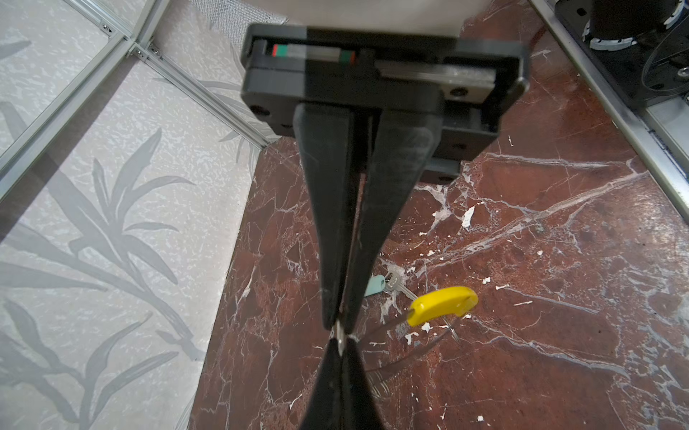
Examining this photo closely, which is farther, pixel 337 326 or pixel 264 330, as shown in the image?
pixel 264 330

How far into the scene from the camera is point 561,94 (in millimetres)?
289

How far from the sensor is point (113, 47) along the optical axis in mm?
539

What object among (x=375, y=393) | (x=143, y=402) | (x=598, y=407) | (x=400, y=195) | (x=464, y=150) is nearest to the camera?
(x=400, y=195)

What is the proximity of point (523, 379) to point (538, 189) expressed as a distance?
0.585 ft

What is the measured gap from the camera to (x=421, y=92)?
3.20 inches

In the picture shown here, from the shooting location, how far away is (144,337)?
0.480 m

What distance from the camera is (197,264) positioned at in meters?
0.590

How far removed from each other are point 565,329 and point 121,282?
0.685m

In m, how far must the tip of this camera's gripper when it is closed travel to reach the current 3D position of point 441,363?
0.213

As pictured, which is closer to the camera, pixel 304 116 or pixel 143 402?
pixel 304 116

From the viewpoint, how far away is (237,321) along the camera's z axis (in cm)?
49.9

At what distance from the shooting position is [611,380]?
183 millimetres

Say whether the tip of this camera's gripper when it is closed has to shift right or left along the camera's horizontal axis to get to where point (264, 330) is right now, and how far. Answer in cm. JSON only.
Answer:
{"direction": "left", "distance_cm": 14.2}

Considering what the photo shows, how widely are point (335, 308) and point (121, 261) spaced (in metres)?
0.594

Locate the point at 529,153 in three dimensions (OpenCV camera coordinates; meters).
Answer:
(0.219, -0.067, 0.285)

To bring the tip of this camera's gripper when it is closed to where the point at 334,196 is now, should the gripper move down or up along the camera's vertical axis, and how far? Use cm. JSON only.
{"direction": "up", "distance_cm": 5.7}

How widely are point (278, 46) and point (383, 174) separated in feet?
0.193

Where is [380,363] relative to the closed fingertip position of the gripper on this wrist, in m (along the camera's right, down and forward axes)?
(0.045, 0.119, 0.198)

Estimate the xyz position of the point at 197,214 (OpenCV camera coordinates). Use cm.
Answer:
(-37.6, 0.0, 62.2)

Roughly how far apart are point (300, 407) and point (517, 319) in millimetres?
293

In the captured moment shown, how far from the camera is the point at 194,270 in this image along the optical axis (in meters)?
0.581

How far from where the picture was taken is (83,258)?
0.443m

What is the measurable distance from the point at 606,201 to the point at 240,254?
63.5 cm

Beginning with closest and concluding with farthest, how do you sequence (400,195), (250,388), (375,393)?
(400,195)
(375,393)
(250,388)

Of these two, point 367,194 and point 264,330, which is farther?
point 264,330

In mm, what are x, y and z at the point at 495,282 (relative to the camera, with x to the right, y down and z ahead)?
(160, 67, 254)
